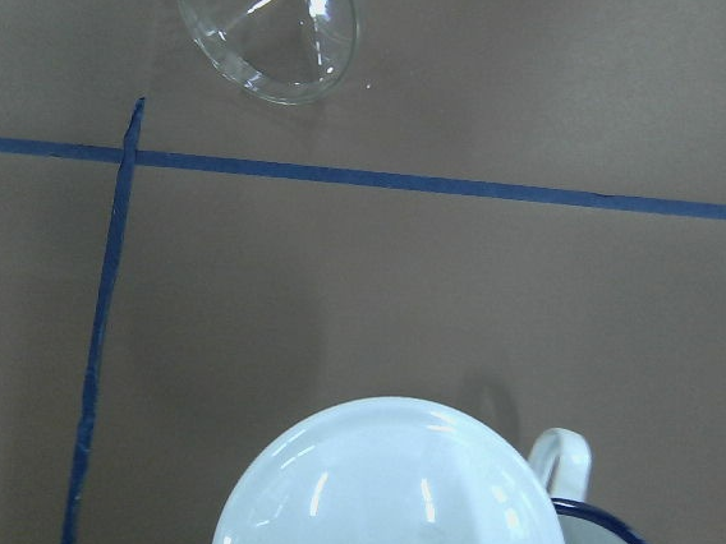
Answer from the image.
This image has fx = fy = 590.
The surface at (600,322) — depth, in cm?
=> That's 36.1 cm.
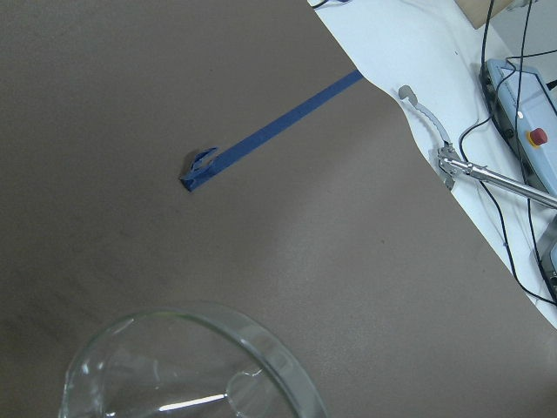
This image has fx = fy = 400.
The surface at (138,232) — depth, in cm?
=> That's 22.1 cm.
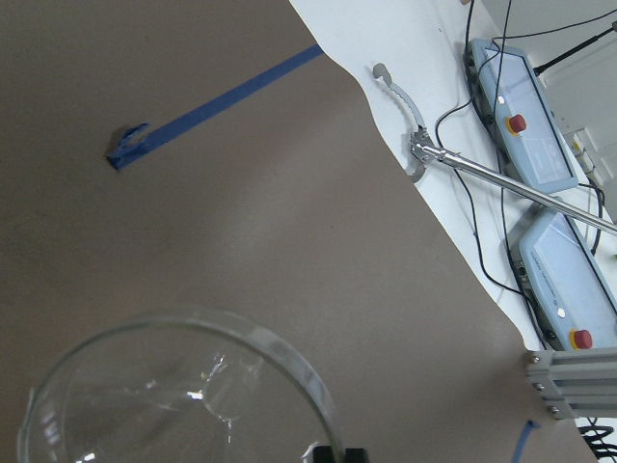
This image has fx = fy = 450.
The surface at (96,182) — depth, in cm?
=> That's 24.4 cm.
